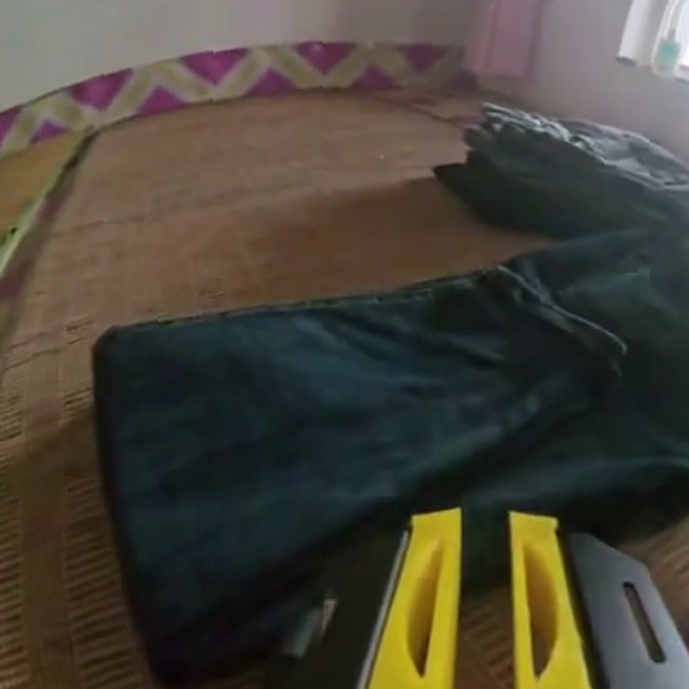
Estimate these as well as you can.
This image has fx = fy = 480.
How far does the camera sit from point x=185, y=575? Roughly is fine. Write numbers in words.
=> Twenty-six centimetres.
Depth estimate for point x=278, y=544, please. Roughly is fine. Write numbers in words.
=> Twenty-seven centimetres.
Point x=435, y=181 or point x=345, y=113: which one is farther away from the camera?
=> Point x=345, y=113.
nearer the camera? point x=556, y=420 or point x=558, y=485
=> Point x=558, y=485.
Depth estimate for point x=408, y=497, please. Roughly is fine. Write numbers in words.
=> Thirty centimetres.
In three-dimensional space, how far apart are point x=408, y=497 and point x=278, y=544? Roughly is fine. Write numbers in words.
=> Nine centimetres.
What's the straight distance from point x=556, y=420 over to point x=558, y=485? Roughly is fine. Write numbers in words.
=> Seven centimetres.
